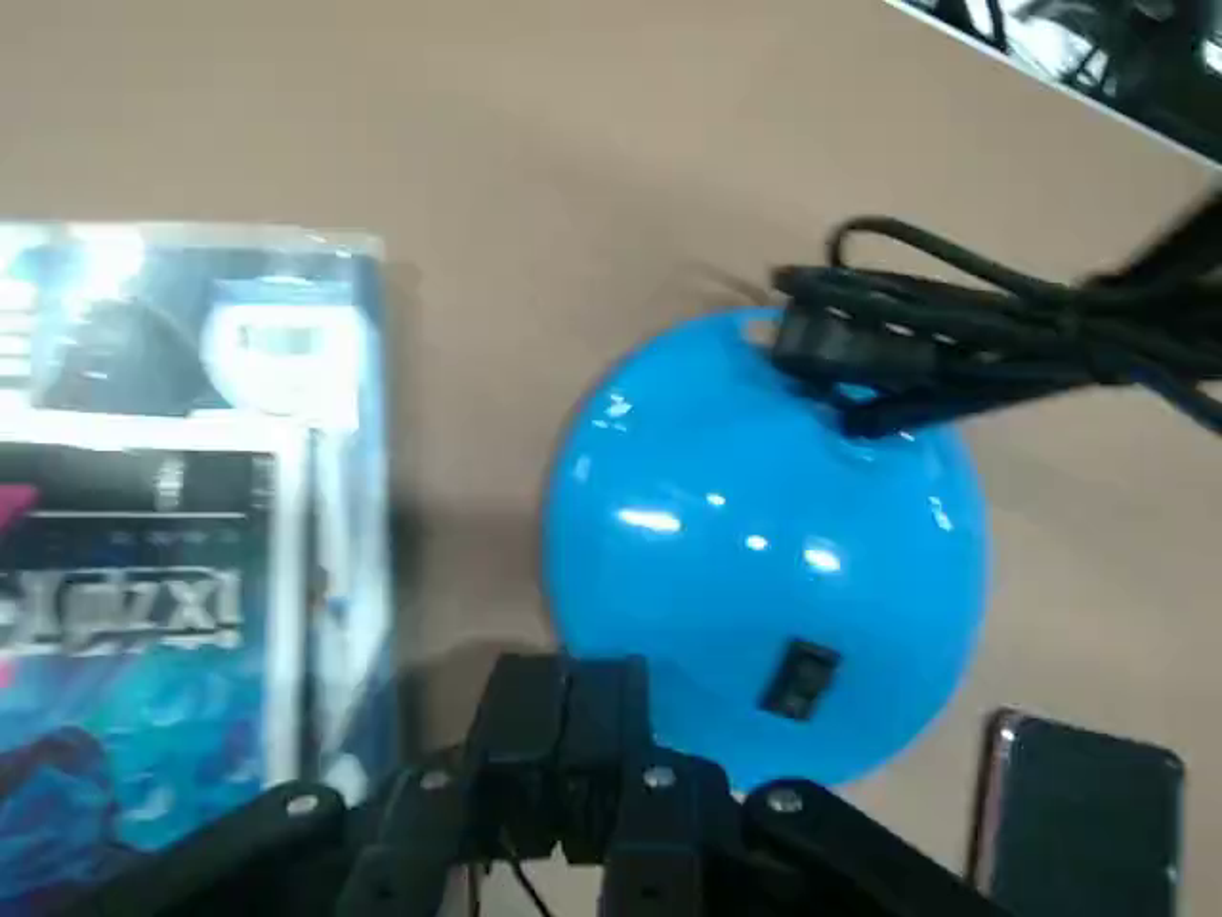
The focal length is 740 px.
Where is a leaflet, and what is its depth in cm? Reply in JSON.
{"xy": [153, 648], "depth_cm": 15.8}
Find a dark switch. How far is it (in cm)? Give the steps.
Pixel: (799, 679)
Opposite edges: (781, 717), (819, 646)
Span in pixels = sqrt((819 - 781)^2 + (717 - 646)^2) = 81 px
Real span ≈ 2.0 cm
Depth = focal length * real span / span in pixels = 740 * 2.0 / 81 = 18.3 cm
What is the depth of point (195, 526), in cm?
16.4
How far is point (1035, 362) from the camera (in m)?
0.14
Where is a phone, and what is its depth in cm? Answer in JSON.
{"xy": [1077, 824], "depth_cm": 22.9}
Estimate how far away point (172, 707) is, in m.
0.16
